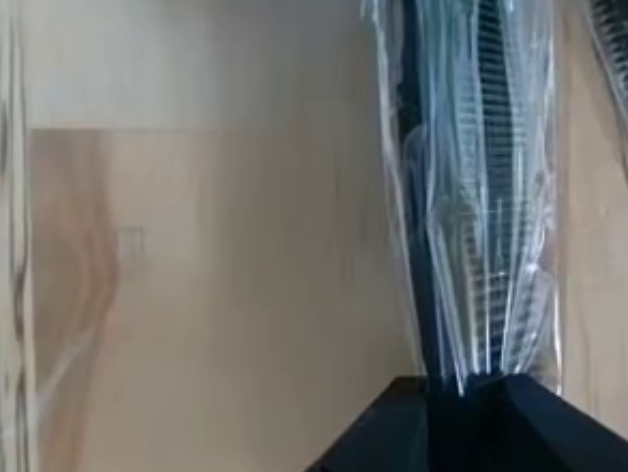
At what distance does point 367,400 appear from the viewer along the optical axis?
0.099m

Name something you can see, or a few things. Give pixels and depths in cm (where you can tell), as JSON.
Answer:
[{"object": "clear wrapper", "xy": [459, 131]}, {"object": "wrapped comb", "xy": [457, 372], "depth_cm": 9.4}]

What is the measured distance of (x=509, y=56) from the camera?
0.095 meters

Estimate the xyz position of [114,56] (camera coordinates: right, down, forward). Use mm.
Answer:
(-27, -24, 101)

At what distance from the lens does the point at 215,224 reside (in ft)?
0.328

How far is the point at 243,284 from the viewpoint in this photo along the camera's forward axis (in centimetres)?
10.0

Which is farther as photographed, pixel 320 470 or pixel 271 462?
pixel 271 462

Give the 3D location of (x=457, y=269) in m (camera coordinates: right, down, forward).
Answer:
(0.020, 0.005, 0.093)

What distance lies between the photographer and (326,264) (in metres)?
0.099

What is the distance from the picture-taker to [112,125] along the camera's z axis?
0.101 metres

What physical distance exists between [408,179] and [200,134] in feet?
0.098

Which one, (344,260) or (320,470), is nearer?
(320,470)

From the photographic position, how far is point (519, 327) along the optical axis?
0.315ft

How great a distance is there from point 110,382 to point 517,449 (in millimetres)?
57

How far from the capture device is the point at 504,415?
91 millimetres

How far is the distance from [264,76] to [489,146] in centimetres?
3.3
